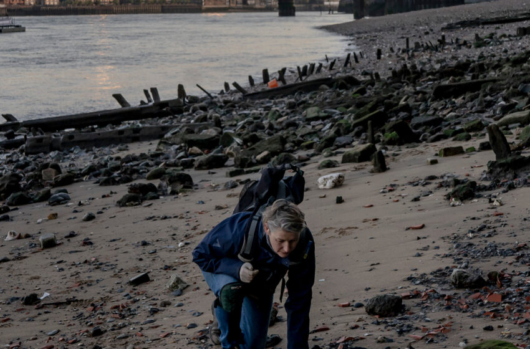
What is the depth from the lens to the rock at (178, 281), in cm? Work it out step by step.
Opposite edges: (170, 277), (185, 288)
True size across the line of sight ≈ 16.1 cm
Size in pixels = √((185 − 170)² + (288 − 277)²) = 19 px
Focal length ≈ 650 px
Depth = focal length × true size / size in pixels = 650 × 16.1 / 19 = 550.8 cm
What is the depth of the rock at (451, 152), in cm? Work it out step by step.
Opposite edges: (438, 153), (464, 149)
True size across the line of sight ≈ 33.3 cm
Size in pixels = √((464 − 438)² + (153 − 149)²) = 26 px
Depth = focal length × true size / size in pixels = 650 × 33.3 / 26 = 832.5 cm
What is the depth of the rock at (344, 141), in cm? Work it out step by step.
Opposite edges: (333, 143), (353, 139)
True size across the line of sight ≈ 34.4 cm
Size in pixels = √((353 − 333)² + (143 − 139)²) = 20 px
Depth = focal length × true size / size in pixels = 650 × 34.4 / 20 = 1118.0 cm
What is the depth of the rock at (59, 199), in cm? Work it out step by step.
Opposite edges: (48, 201), (70, 196)
True size across the line of sight ≈ 34.0 cm
Size in pixels = √((70 − 48)² + (201 − 196)²) = 23 px
Depth = focal length × true size / size in pixels = 650 × 34.0 / 23 = 960.9 cm
